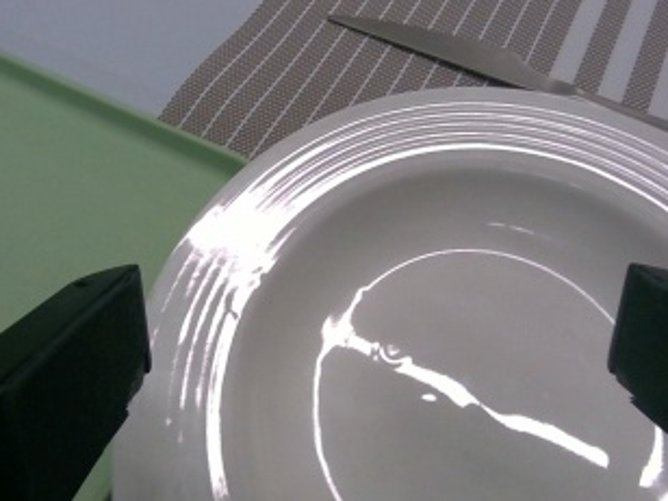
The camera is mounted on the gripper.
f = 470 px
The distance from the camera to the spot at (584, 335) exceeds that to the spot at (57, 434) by 10 centimetres.
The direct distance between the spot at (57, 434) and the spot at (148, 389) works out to 7 centimetres.
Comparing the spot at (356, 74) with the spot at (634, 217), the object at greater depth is the spot at (356, 74).
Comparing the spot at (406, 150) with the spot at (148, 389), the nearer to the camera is the spot at (148, 389).
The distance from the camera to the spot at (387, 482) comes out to 14 centimetres.
